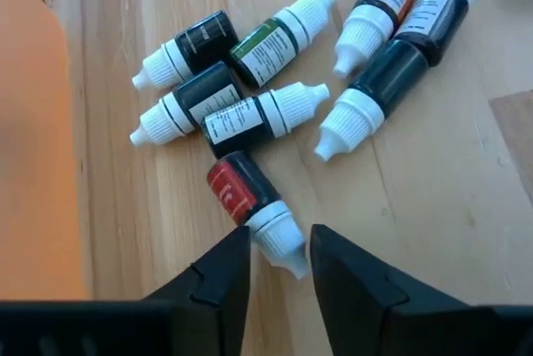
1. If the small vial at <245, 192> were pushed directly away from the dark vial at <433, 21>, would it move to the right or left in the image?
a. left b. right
a.
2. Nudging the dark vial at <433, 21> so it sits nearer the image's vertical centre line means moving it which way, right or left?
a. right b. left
b.
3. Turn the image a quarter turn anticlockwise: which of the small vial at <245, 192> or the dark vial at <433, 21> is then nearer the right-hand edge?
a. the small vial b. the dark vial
a.
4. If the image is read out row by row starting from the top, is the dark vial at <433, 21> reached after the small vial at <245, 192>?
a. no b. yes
a.
